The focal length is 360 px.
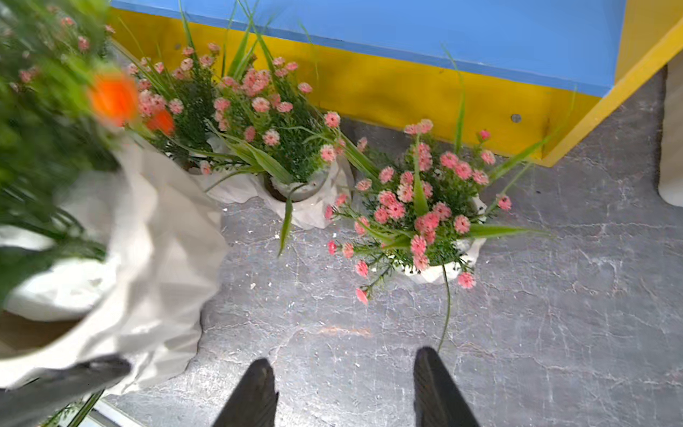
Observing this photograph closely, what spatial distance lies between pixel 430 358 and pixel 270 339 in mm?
312

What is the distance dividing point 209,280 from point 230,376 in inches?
10.22

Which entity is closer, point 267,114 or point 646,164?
point 267,114

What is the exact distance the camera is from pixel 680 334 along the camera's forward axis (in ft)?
1.044

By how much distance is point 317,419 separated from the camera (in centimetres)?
35.7

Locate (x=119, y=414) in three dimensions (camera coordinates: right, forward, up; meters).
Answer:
(-0.234, 0.394, -0.195)

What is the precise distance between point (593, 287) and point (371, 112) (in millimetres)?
263

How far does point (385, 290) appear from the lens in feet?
1.207

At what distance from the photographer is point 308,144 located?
249 mm

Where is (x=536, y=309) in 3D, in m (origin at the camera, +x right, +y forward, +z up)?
(0.178, 0.342, -0.080)

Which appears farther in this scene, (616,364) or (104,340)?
(616,364)

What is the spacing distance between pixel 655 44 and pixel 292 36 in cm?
23.6

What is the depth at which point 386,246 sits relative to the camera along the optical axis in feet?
0.712

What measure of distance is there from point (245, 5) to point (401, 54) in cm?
14.1

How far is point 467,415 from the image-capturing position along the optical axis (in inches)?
3.01

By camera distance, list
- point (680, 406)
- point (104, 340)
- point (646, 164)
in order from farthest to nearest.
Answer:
point (646, 164) → point (680, 406) → point (104, 340)

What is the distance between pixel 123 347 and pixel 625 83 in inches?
11.49

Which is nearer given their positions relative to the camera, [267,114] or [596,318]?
[267,114]

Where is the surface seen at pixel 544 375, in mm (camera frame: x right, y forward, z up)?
(177, 331, -130)

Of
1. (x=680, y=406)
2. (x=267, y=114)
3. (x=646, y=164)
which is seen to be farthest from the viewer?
(x=646, y=164)

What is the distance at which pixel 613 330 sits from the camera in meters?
0.328

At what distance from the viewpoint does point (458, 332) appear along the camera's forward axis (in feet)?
1.147

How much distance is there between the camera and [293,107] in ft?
0.824
